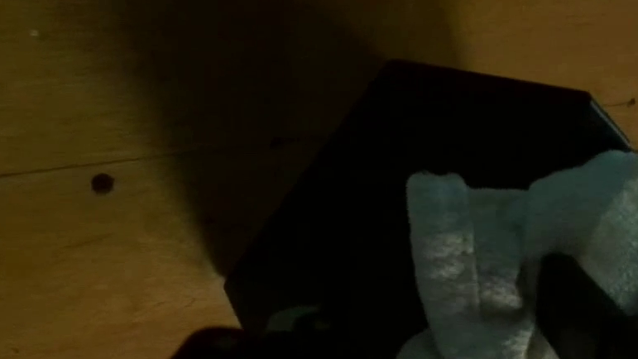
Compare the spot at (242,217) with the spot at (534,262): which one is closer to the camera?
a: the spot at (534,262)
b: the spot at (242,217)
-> a
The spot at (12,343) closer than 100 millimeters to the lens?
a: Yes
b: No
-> b
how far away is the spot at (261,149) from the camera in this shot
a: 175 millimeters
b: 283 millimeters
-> b
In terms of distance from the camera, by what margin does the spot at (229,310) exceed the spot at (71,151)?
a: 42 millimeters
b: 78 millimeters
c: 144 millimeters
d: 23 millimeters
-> a
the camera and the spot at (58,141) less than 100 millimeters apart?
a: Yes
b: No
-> b
